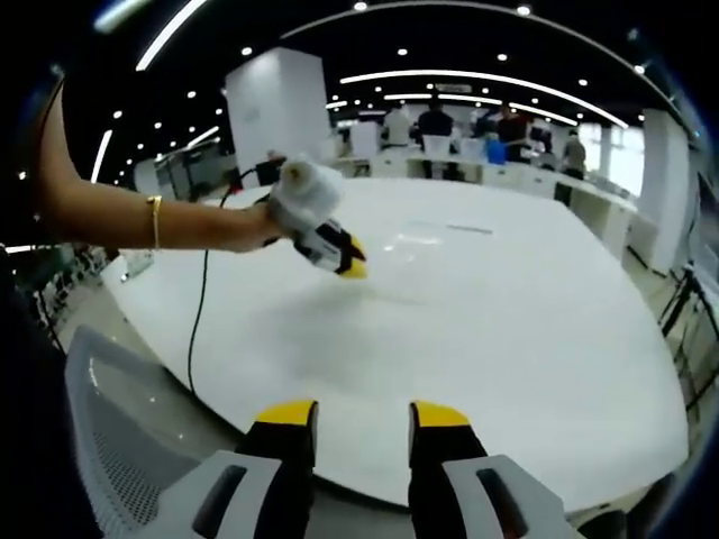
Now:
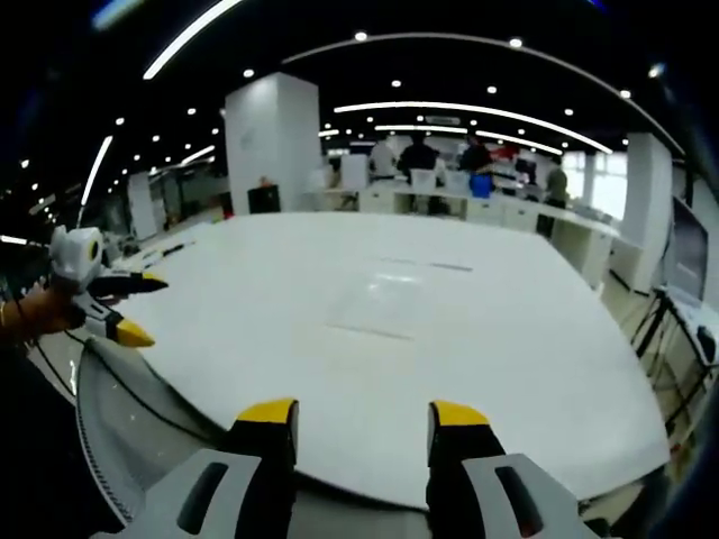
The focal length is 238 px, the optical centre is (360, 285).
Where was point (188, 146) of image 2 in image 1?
[192, 129]
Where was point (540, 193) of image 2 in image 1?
[557, 163]
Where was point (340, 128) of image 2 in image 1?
[348, 99]
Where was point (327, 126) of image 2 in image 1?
[334, 98]
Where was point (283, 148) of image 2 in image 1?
[290, 121]
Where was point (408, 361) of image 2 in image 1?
[423, 332]
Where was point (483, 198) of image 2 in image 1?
[498, 164]
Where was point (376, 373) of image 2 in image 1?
[387, 347]
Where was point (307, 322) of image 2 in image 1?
[312, 292]
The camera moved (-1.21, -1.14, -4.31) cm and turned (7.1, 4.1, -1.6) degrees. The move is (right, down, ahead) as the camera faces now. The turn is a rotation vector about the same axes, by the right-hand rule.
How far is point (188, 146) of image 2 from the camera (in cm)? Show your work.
In image 1: (192, 129)
Lens distortion: too large to triangulate
Depth ≈ 351.5 cm
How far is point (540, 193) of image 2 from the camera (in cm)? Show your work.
In image 1: (557, 163)
Lens distortion: too large to triangulate
Depth ≈ 313.5 cm
